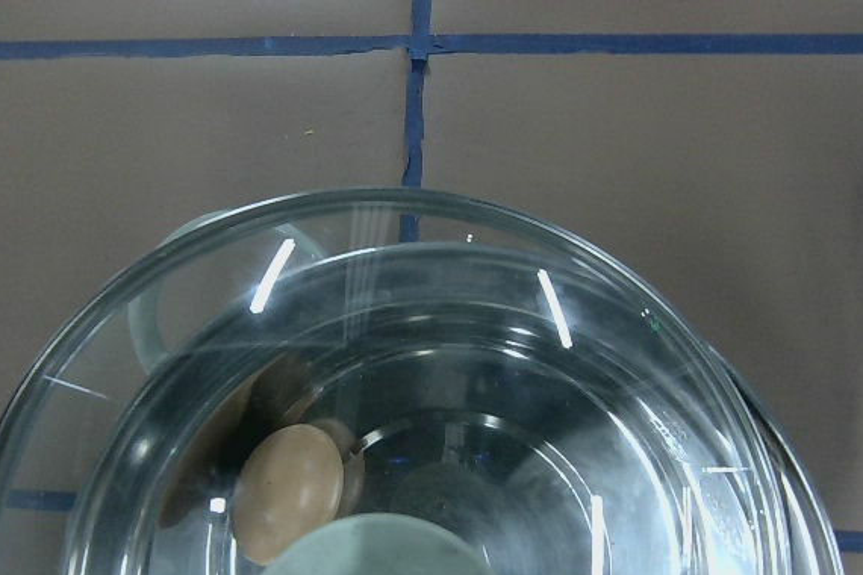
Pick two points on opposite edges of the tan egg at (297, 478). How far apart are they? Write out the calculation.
True size ≈ 4.9 cm
Opposite edges: (232, 524), (338, 451)
Size in pixels = √((338 − 232)² + (524 − 451)²) = 129 px
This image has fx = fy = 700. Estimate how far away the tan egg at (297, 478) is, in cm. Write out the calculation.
Distance = focal length × true size ÷ size in pixels = 700 × 4.9 ÷ 129 = 26.6 cm
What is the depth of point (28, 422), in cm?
21.5
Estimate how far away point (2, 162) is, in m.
0.37
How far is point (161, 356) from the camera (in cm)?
23.5
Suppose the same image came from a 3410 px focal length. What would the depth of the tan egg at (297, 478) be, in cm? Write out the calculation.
Distance = focal length × true size ÷ size in pixels = 3410 × 4.9 ÷ 129 = 129.5 cm
